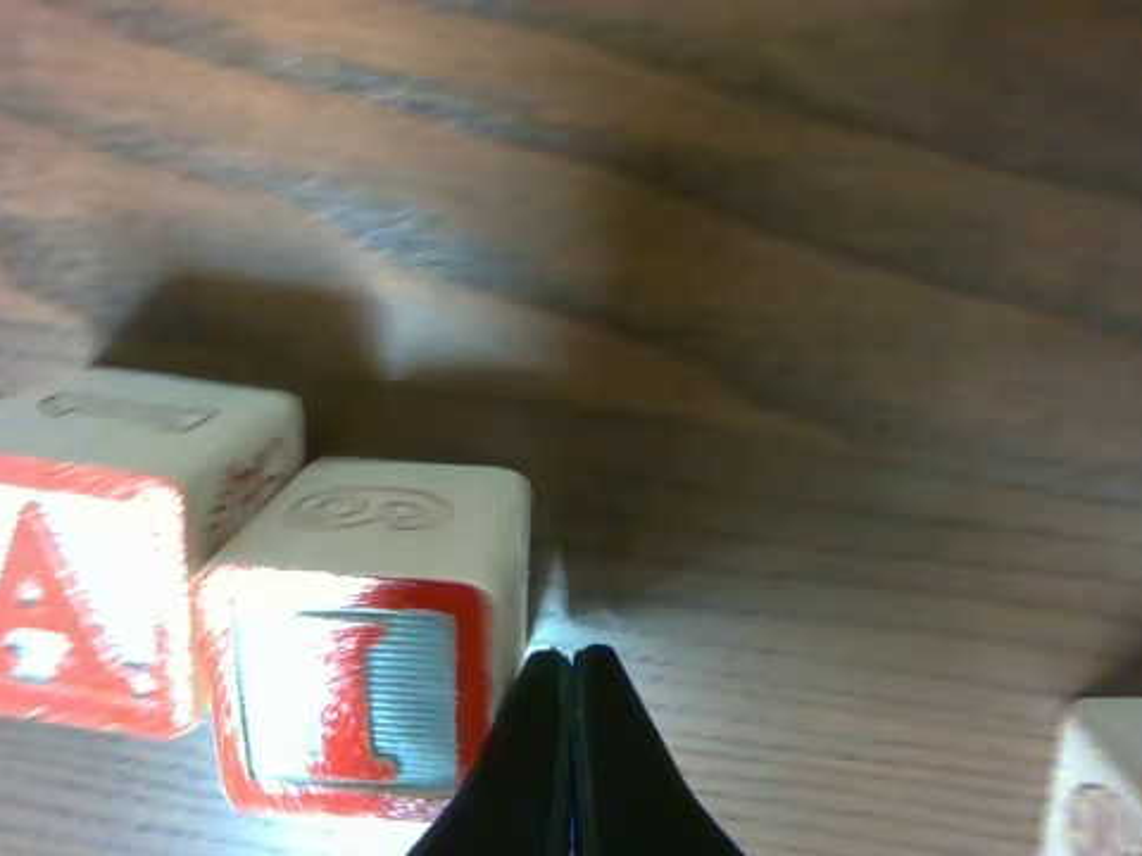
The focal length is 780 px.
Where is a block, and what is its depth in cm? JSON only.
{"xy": [70, 498], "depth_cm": 7.2}
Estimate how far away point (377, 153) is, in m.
0.090
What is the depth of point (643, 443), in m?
0.099
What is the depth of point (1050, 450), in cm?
9.6
